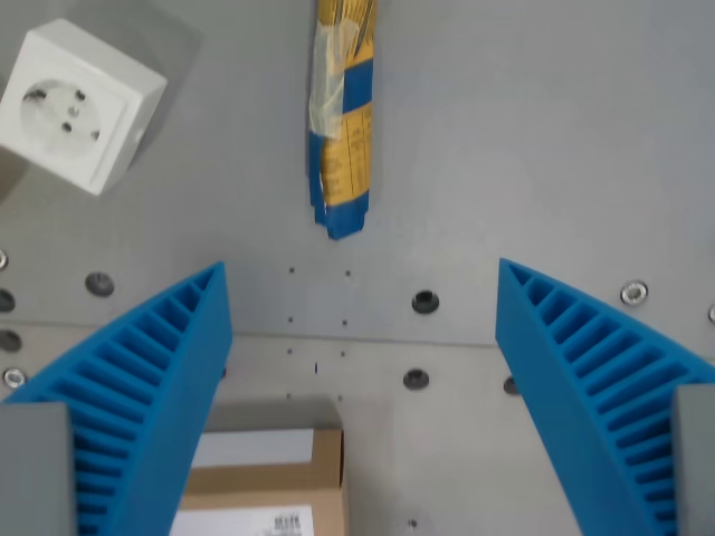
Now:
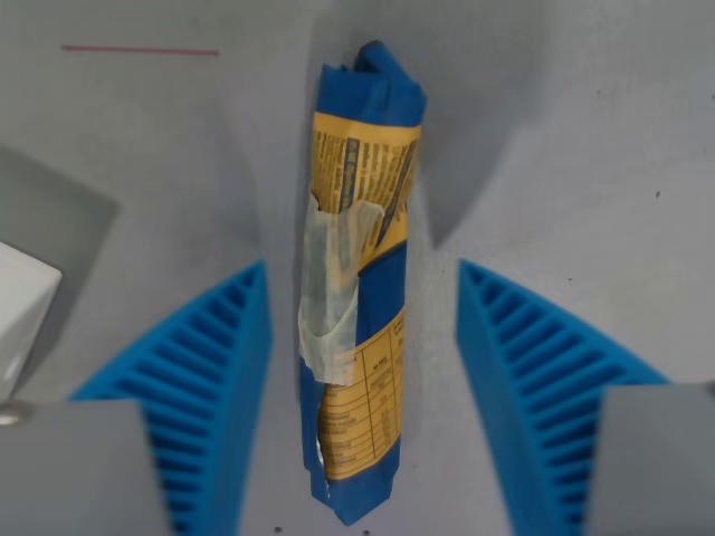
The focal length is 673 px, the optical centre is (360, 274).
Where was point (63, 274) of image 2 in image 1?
[166, 82]
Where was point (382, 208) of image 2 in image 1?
[358, 26]
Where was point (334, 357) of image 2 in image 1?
[330, 119]
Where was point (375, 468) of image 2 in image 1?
[353, 203]
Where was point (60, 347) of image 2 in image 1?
[161, 133]
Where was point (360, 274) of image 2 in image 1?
[345, 71]
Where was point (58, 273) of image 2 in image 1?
[166, 80]
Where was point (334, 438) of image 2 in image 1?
[329, 176]
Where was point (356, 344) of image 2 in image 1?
[343, 113]
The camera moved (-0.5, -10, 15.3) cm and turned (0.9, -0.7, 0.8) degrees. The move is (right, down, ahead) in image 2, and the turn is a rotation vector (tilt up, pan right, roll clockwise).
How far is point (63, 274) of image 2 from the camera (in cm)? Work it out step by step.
Same point in image 1: (166, 82)
Lens distortion: small
Corrected for the turn = (166, 82) rotated by (-0.9, 0.7, -0.8) degrees = (173, 97)
Parallax in y = 97 - 274 = -177 px
Pixels from centre = 97 - 274 = -177 px
Depth = (focal length * move down - pixels from centre * move ahead) / parallax = (673 * (-10) - (-177) * 15.3) / (-177) = (-6730 - (-2708.1)) / (-177) = -4021.9 / (-177) = 22.7 cm
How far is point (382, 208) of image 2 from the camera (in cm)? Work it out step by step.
Same point in image 1: (358, 26)
Lens distortion: small
Corrected for the turn = (358, 26) rotated by (-0.9, 0.7, -0.8) degrees = (363, 38)
Parallax in y = 38 - 208 = -170 px
Pixels from centre = 38 - 274 = -236 px
Depth = (focal length * move down - pixels from centre * move ahead) / parallax = (673 * (-10) - (-236) * 15.3) / (-170) = (-6730 - (-3610.8)) / (-170) = -3119.2 / (-170) = 18.3 cm
